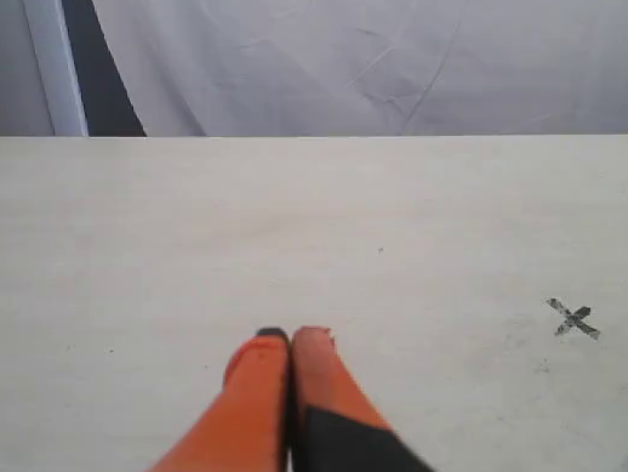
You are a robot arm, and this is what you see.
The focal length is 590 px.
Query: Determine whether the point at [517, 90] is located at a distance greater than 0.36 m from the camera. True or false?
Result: True.
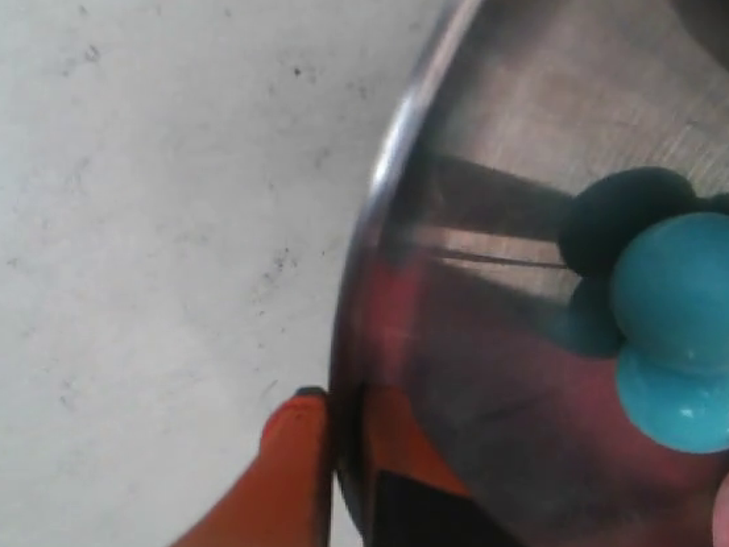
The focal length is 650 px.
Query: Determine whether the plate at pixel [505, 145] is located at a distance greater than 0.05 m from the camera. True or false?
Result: True.
